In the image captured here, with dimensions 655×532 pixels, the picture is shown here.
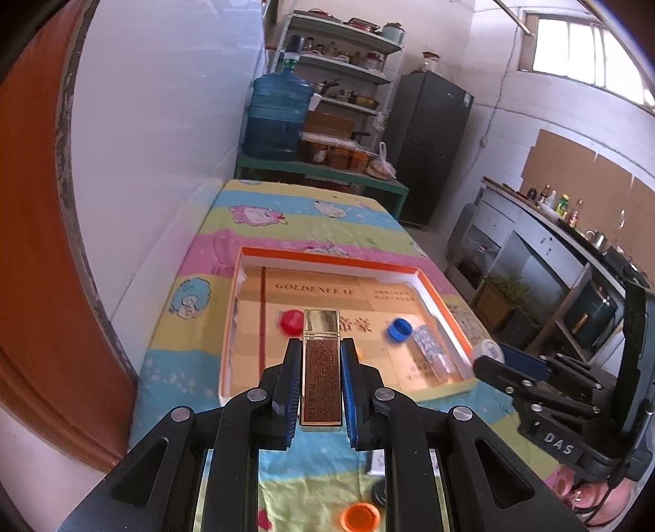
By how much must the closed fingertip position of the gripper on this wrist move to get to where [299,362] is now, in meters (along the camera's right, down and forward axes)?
(-0.009, -0.002, -0.033)

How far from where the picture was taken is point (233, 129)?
659mm

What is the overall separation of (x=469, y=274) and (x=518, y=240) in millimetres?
435

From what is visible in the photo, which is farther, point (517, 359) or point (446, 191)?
point (446, 191)

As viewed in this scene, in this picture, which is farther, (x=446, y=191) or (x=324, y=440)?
(x=446, y=191)

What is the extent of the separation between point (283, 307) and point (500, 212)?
1.46 meters

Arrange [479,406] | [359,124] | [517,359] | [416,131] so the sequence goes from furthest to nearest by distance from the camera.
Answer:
[359,124] > [416,131] > [479,406] > [517,359]

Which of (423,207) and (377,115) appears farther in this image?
(423,207)

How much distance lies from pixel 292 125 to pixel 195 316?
38.53 inches

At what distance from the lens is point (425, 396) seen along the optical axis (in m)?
0.23

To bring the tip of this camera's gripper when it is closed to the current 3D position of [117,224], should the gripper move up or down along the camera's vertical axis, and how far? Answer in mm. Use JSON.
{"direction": "up", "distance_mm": 78}

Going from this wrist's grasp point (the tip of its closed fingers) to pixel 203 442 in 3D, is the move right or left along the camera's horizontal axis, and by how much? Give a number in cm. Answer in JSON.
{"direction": "left", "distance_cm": 3.4}

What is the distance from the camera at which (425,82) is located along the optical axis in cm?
145.3

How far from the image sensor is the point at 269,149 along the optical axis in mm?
958

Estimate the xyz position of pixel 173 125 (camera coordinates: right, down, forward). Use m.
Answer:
(-0.166, -0.173, 0.206)

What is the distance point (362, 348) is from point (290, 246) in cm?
23.1

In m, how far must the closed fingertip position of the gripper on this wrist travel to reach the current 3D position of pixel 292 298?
0.20

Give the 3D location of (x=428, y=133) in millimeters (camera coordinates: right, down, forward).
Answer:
(903, -1255, 1759)

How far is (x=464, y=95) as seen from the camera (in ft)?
4.90

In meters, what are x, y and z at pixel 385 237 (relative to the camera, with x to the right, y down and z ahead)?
(0.150, -0.103, 0.588)

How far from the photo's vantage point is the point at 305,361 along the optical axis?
11.0cm

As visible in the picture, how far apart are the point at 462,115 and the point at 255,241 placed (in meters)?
2.29

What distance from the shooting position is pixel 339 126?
105.6 centimetres

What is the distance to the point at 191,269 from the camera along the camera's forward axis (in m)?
0.33

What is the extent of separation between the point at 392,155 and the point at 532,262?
1.43 meters

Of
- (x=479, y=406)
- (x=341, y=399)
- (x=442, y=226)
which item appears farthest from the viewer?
(x=442, y=226)

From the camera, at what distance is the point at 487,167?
172.9 cm
